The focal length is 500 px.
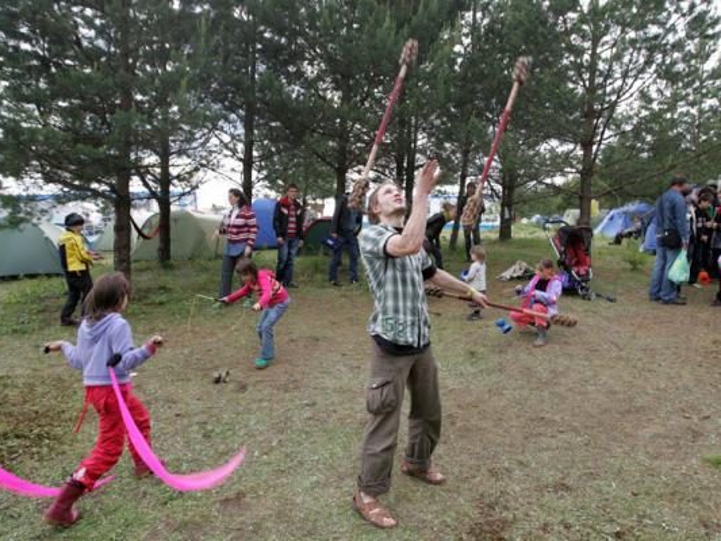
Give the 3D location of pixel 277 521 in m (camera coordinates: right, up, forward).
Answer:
(-0.47, -1.42, 2.85)

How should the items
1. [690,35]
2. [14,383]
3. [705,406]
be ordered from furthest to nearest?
[690,35] > [14,383] > [705,406]

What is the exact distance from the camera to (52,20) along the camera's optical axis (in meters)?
7.16

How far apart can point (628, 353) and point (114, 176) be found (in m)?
7.45

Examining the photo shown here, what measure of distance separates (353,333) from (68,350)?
13.3 ft

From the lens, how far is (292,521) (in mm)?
2847

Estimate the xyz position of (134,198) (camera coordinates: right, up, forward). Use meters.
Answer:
(-3.93, 1.26, 8.79)

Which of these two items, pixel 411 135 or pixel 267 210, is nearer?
pixel 411 135

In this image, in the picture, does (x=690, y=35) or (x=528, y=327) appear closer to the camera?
(x=528, y=327)

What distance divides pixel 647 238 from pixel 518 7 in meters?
6.35

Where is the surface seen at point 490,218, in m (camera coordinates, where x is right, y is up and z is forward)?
(7.01, 2.80, 26.86)

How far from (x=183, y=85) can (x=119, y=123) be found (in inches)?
37.7

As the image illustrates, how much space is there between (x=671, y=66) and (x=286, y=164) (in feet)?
25.3

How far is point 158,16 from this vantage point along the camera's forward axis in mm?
7453

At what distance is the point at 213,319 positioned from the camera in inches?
291

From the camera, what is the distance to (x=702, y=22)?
8784 millimetres

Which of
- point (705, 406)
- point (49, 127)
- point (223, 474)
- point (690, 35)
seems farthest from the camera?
point (690, 35)

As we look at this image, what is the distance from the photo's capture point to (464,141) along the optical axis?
9.73m

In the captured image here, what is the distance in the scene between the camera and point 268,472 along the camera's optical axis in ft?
11.0

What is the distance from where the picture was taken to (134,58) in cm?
774

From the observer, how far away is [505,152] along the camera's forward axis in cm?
941

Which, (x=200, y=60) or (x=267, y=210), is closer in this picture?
(x=200, y=60)

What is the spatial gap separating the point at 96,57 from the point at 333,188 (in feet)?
36.2
